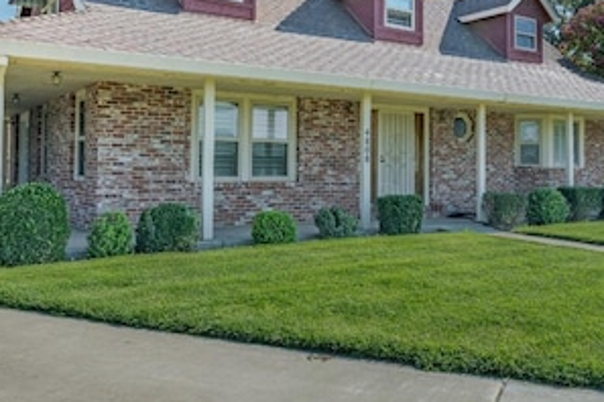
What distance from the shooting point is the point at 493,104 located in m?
13.9

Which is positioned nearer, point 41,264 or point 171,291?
point 171,291

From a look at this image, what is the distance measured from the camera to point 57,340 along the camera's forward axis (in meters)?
5.79

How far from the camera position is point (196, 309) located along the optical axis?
648 cm

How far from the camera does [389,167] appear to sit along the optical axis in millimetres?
14784

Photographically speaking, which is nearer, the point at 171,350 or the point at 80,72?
the point at 171,350

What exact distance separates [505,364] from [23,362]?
3.61m

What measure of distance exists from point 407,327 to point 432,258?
11.1ft

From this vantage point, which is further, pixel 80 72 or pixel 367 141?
pixel 367 141

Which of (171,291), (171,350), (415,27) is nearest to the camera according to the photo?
(171,350)

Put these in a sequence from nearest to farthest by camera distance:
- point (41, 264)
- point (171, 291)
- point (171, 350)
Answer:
point (171, 350)
point (171, 291)
point (41, 264)

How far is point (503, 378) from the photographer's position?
4.69 m

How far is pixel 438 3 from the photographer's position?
18.6 m

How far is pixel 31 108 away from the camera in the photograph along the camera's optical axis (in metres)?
16.5

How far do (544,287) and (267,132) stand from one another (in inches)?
272

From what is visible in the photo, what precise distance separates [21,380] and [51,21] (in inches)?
270

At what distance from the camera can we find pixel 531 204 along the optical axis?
13.7 metres

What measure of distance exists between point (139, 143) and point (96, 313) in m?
5.52

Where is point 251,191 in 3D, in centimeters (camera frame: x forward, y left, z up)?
(1270, 95, 21)

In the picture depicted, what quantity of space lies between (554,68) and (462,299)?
45.7 feet

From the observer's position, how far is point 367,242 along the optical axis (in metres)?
10.5

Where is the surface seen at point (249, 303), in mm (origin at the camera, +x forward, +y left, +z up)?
(6718, 515, -1018)

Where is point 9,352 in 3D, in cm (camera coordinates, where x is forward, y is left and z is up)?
(544, 230, -118)
